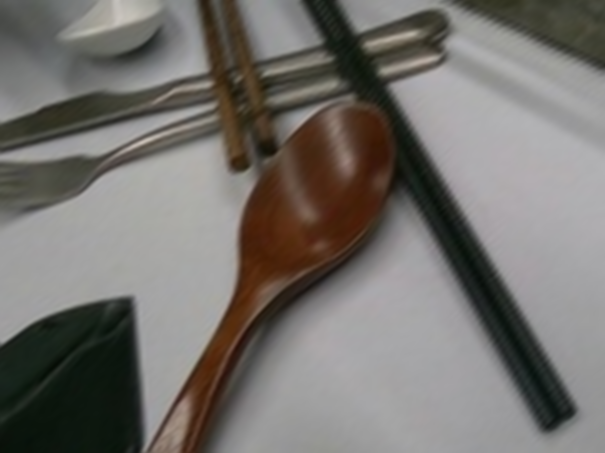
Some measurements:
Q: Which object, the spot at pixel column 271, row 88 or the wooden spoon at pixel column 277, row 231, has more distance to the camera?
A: spot at pixel column 271, row 88
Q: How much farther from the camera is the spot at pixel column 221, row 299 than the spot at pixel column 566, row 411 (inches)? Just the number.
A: 2.1
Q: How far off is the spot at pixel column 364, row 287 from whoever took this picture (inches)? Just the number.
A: 7.3
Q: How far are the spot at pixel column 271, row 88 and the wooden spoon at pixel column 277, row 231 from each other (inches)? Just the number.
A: 3.3
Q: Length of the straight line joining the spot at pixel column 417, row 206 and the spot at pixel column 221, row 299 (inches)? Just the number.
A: 2.5
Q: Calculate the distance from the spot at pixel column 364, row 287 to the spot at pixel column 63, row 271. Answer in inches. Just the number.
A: 3.8
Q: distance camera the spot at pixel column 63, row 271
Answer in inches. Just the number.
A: 8.6
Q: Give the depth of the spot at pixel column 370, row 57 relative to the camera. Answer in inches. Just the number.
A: 10.1
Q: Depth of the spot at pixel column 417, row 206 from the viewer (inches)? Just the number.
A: 7.8
